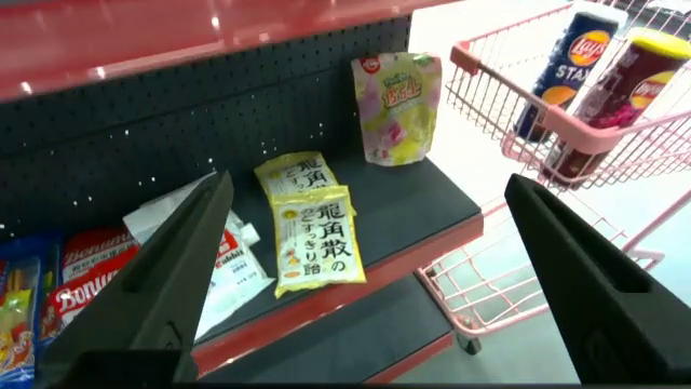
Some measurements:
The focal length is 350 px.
the pastel pouch seen at (396, 108) width (mm):
152
